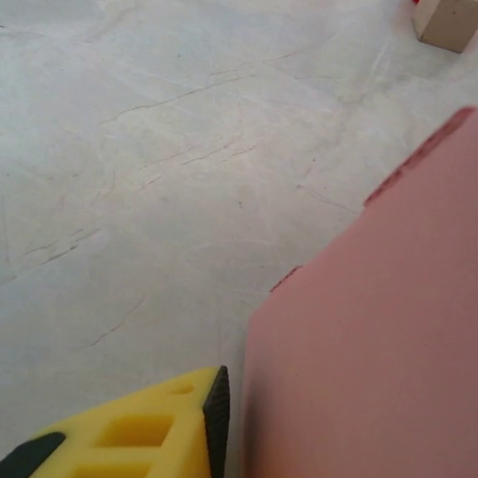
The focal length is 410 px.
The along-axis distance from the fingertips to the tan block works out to 192 millimetres.
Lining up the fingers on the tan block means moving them 99 millimetres right and 86 millimetres up.
